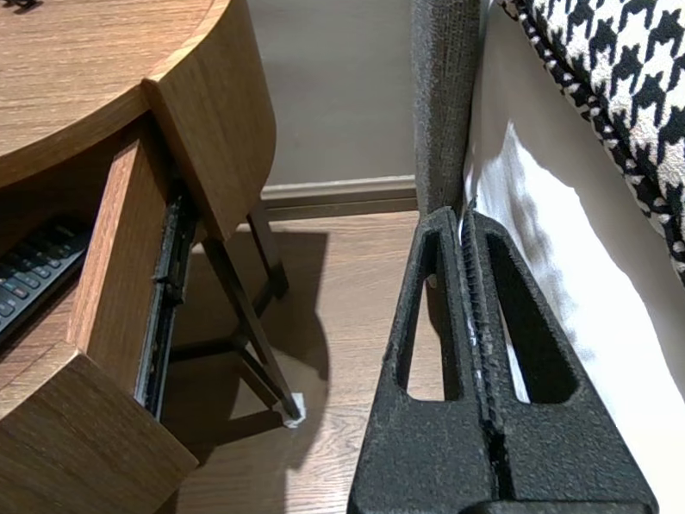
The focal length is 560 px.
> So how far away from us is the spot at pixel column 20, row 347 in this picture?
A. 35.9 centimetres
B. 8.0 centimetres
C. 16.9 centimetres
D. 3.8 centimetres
A
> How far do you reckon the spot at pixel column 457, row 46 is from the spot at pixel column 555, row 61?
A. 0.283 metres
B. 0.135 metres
B
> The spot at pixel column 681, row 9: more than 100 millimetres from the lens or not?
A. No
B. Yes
B
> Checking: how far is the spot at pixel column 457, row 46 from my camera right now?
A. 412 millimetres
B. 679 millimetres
A
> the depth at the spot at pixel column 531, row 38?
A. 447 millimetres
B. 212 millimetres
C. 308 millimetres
C
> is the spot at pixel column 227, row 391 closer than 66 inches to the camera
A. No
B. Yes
B
